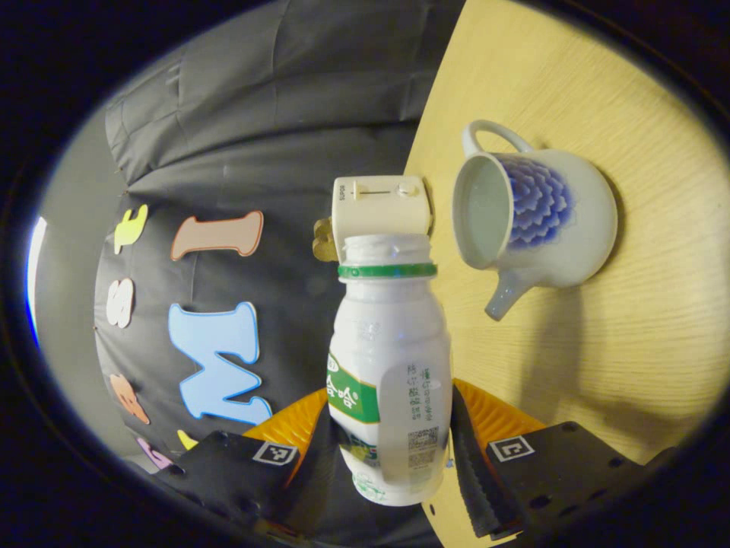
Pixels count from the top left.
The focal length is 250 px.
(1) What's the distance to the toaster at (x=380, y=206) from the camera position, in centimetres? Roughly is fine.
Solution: Approx. 36 cm.
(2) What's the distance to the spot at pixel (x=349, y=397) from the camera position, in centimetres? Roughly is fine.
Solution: Approx. 9 cm.
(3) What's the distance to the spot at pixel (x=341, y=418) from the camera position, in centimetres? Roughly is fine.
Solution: Approx. 9 cm.
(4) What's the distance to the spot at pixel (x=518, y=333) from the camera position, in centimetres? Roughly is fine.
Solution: Approx. 19 cm.
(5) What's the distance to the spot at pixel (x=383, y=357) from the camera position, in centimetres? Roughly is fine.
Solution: Approx. 8 cm.
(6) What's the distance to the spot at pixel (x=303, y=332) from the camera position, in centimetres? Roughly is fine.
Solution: Approx. 52 cm.
